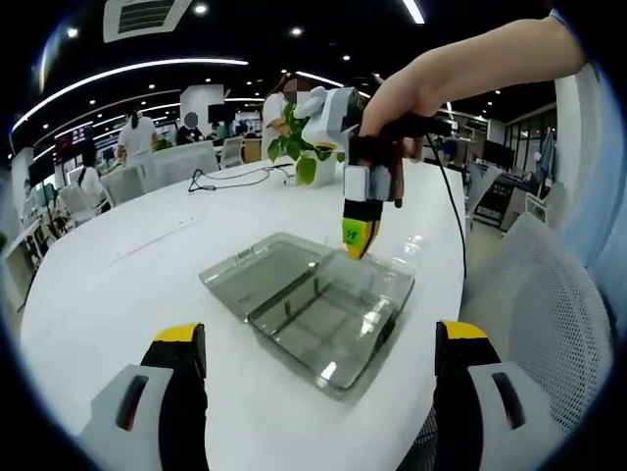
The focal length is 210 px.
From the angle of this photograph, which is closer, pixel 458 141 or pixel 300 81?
pixel 300 81

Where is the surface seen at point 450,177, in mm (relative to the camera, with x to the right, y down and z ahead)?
(820, -356, 1066)

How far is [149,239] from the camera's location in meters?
0.37

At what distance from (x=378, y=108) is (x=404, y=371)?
10.16 inches

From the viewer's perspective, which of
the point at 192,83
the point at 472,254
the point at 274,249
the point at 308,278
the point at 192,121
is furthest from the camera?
the point at 192,83

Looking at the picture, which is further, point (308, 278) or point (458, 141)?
point (458, 141)

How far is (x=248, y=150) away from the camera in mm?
3872

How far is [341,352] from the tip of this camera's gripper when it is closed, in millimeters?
101

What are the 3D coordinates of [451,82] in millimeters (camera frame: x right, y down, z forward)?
(124, -142, 124)

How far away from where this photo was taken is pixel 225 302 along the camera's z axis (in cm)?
20.8

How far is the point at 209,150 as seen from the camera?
1017mm

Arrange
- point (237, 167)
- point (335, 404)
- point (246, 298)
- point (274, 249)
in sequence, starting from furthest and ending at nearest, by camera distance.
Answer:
point (237, 167)
point (274, 249)
point (246, 298)
point (335, 404)

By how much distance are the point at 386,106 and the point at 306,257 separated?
22.2 cm

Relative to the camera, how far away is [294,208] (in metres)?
0.53

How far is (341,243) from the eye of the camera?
1.258 feet

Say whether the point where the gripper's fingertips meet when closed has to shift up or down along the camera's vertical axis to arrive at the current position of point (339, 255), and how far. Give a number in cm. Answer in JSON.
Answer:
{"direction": "up", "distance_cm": 3.0}

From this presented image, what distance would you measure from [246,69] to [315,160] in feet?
16.44

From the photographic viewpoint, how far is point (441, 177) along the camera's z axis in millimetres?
1051

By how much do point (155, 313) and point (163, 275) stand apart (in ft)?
0.30

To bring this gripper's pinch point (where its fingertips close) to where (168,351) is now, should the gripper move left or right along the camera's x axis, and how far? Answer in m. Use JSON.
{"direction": "left", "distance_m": 0.067}

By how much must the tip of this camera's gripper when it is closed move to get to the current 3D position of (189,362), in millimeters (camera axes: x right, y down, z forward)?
(-56, -7, -56)

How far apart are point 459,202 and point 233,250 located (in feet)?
2.48

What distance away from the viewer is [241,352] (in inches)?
7.20

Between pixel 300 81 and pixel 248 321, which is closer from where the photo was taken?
pixel 248 321

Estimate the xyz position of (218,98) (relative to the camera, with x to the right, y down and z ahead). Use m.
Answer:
(-2.550, -3.465, 3.990)

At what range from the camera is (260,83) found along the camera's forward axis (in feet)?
14.23

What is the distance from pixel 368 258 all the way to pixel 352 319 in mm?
80
